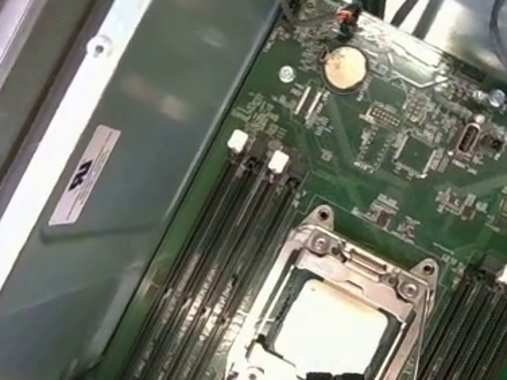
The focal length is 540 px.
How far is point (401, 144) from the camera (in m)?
0.26
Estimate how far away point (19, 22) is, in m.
0.28
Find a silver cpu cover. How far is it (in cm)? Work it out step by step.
Location: (339, 310)
Edge pixels: (259, 293), (405, 363)
Size in pixels = √((405 - 259)² + (363 - 293)²) = 162 px
True size ≈ 7.6 cm
Depth = focal length × true size / size in pixels = 540 × 7.6 / 162 = 25.3 cm
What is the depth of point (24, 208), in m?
0.11
